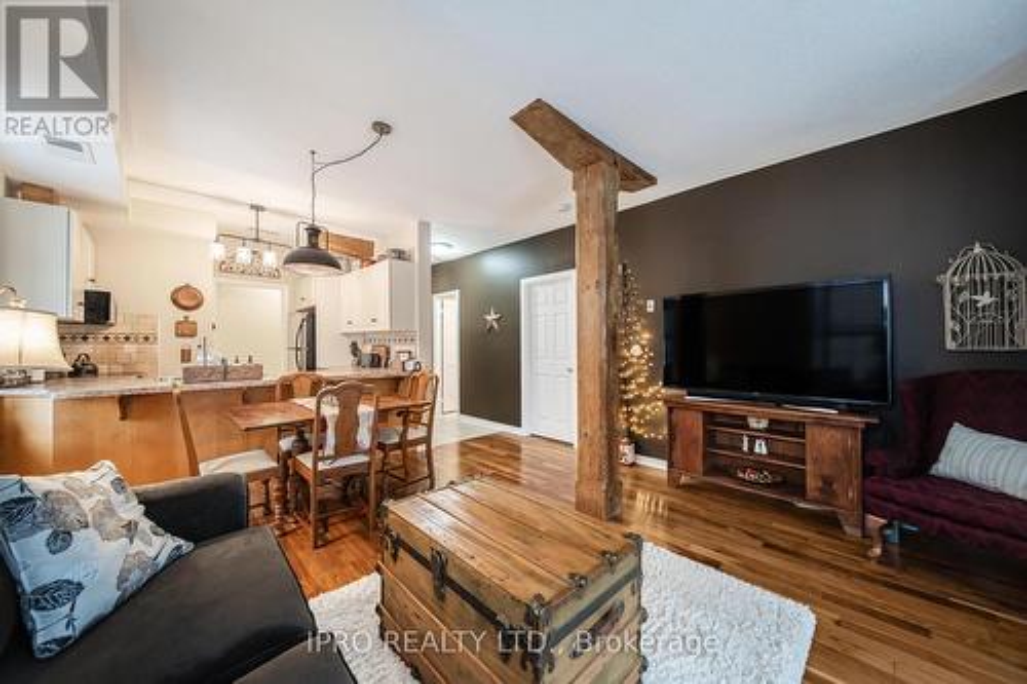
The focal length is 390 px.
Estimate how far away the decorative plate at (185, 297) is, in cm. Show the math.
Edges: (169, 297), (204, 297)
Real size ≈ 37.4 cm
Size in the image = 204 − 169 = 35 px
Depth = focal length × real size / size in the image = 390 × 37.4 / 35 = 416.7 cm
